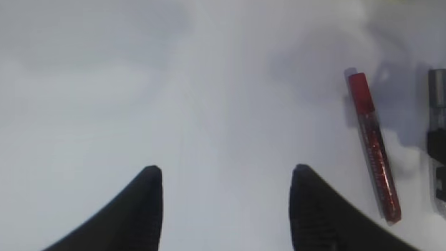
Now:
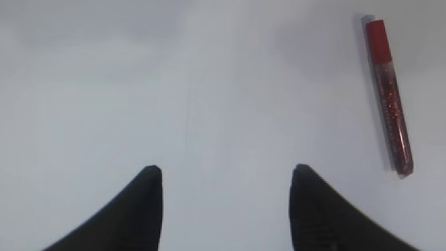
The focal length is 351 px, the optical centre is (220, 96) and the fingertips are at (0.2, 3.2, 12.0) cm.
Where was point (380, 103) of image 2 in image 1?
[366, 151]
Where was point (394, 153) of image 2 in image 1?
[381, 200]
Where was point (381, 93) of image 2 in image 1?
[366, 142]
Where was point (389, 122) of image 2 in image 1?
[376, 170]
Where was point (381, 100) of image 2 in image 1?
[366, 148]
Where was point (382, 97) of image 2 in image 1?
[367, 146]
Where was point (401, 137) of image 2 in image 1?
[387, 184]
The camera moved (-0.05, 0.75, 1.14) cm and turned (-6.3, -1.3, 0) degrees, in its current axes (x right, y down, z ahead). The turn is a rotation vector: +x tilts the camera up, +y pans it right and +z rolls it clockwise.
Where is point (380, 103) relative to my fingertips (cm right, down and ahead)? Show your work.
In image 1: (366, 151)
Lens distortion: small
Corrected for the turn = (366, 151) rotated by (6.3, 1.3, 0) degrees = (374, 112)
Disparity in y = 112 - 103 = 9 px, too small to triangulate
Depth ≈ 28.2 cm
Right of the camera ≈ 12.7 cm
Down from the camera ≈ 0.5 cm
Offset = (right, down, depth) - fingertips = (12.7, 0.5, 28.2) - (0.2, 3.2, 12.0) = (12.5, -2.7, 16.2) cm
Between the fingers? no
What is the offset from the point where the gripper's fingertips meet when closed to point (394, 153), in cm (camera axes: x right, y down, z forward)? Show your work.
In image 1: (381, 200)
Lens distortion: small
Corrected for the turn = (381, 200) rotated by (6.3, 1.3, 0) degrees = (386, 160)
Disparity in x = 386 - 394 = -8 px, too small to triangulate
Depth ≈ 28.4 cm
Right of the camera ≈ 13.9 cm
Down from the camera ≈ 4.5 cm
Offset = (right, down, depth) - fingertips = (13.9, 4.5, 28.4) - (0.2, 3.2, 12.0) = (13.7, 1.3, 16.4) cm
Between the fingers? no
